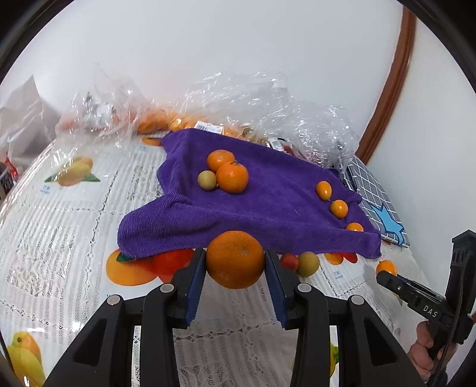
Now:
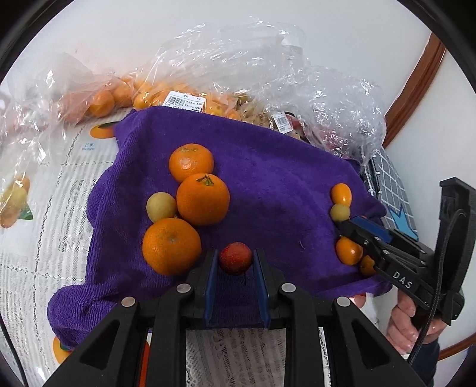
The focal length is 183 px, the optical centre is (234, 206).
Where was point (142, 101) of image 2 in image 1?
[177, 126]
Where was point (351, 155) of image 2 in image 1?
[331, 166]
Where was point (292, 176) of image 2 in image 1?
[285, 177]
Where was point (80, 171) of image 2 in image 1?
[139, 161]
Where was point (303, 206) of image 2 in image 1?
[295, 194]
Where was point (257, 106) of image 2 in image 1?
[258, 134]
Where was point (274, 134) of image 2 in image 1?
[271, 150]
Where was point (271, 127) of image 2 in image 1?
[269, 147]
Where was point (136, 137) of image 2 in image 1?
[186, 142]
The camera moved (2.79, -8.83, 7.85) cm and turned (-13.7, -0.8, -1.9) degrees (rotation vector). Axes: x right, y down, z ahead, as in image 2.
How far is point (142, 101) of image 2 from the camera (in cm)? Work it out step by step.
Match in image 1: (177, 126)
Lens distortion: too large to triangulate
Estimated depth ≈ 20.8 cm
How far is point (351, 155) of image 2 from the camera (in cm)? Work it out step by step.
Match in image 1: (331, 166)
Lens distortion: too large to triangulate
Estimated depth ≈ 30.2 cm
